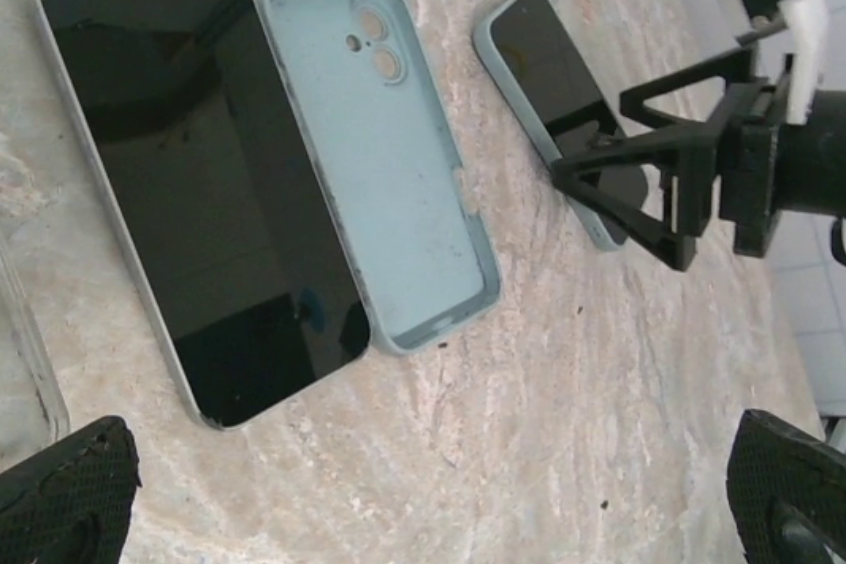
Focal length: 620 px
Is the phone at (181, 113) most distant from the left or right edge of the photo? right
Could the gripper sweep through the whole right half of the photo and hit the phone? no
